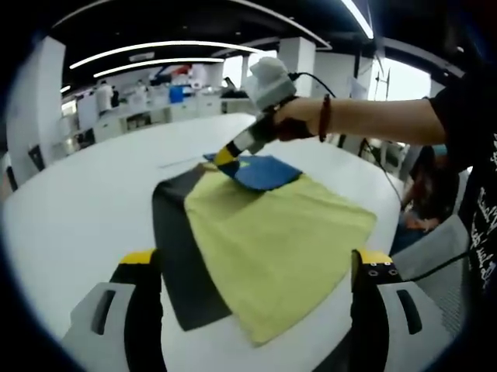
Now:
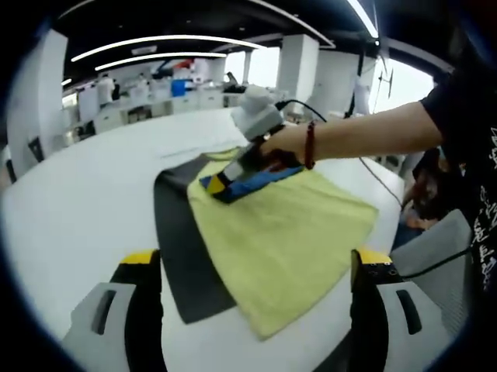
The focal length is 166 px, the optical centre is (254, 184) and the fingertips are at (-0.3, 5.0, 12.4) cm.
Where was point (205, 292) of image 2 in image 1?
[202, 302]
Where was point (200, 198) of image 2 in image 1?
[197, 209]
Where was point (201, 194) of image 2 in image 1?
[198, 206]
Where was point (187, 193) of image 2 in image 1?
[184, 205]
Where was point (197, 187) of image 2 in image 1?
[194, 198]
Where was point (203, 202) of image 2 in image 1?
[200, 214]
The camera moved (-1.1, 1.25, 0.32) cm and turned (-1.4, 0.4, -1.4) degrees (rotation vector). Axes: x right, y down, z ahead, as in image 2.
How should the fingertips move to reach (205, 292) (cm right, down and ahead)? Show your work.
Same point in image 1: (202, 302)
Lens distortion: too large to triangulate
Estimated depth ≈ 16.9 cm
Right of the camera ≈ -6.1 cm
Down from the camera ≈ 13.5 cm
Offset = (right, down, depth) − fingertips = (-6.1, 13.5, 16.9) − (-0.3, 5.0, 12.4) = (-5.8, 8.5, 4.5) cm
If I closed now, would that point be between the fingertips? no
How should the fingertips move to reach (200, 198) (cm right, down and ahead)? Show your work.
Same point in image 1: (197, 209)
Lens distortion: small
With the camera's turn undone = (197, 209) rotated by (1.4, -0.4, 1.4) degrees = (195, 204)
Shift in y = 204 − 198 = 6 px, too small to triangulate
Estimated depth ≈ 30.0 cm
Right of the camera ≈ -10.1 cm
Down from the camera ≈ 2.5 cm
Offset = (right, down, depth) − fingertips = (-10.1, 2.5, 30.0) − (-0.3, 5.0, 12.4) = (-9.8, -2.5, 17.6) cm
If I closed now, would that point be between the fingertips? no
